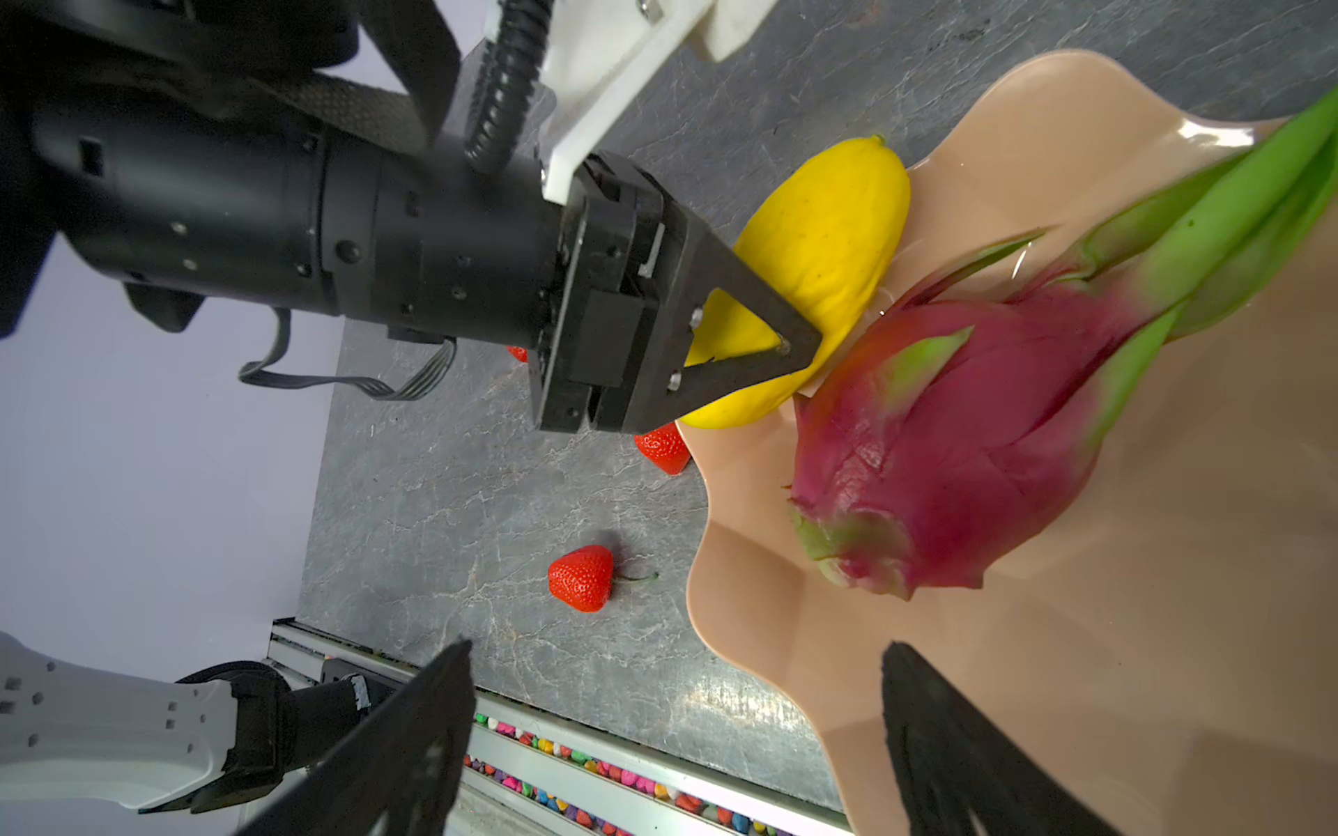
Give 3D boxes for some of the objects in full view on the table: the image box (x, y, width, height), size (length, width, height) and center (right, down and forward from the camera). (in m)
- red strawberry: [548, 545, 111, 68]; [0.051, 0.034, 0.037]; [-0.043, 0.093, 0.302] m

